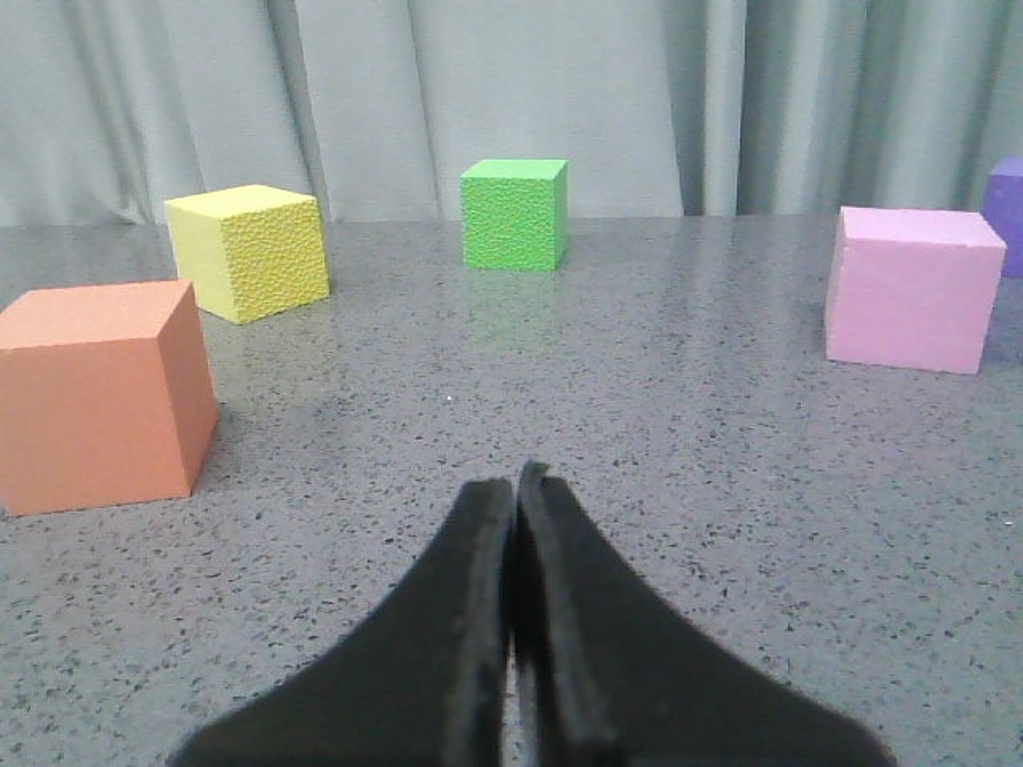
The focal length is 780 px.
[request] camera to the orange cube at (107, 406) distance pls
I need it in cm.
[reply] 26.3 centimeters
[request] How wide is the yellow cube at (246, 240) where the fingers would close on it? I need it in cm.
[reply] 8.4 centimeters
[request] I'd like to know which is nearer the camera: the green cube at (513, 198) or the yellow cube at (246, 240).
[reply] the yellow cube
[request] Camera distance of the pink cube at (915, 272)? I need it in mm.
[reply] 343 millimeters
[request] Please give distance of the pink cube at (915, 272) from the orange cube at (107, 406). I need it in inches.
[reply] 12.8 inches
